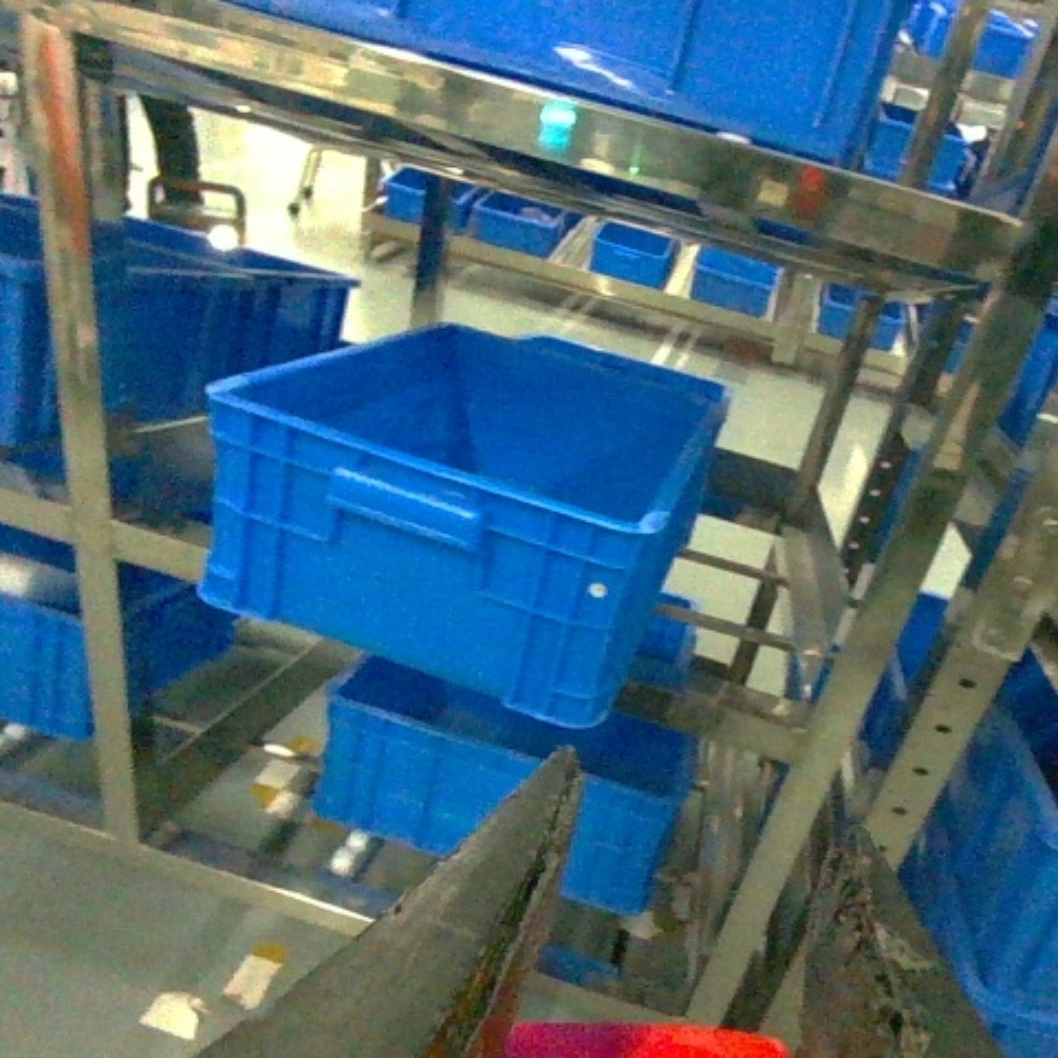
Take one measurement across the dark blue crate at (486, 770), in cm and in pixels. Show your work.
Actual size ≈ 40.2 cm
Edges: (329, 720), (671, 830)
Size in pixels = √((671 - 329)² + (830 - 720)²) = 359 px
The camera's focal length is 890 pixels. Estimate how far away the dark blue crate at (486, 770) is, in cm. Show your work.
Distance from the camera = focal length × actual size / size in pixels = 890 × 40.2 / 359 = 99.7 cm
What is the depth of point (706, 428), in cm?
85.4
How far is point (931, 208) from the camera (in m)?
0.54
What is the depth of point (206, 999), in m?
1.09
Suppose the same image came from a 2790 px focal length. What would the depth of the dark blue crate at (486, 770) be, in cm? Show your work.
Distance from the camera = focal length × actual size / size in pixels = 2790 × 40.2 / 359 = 312.4 cm
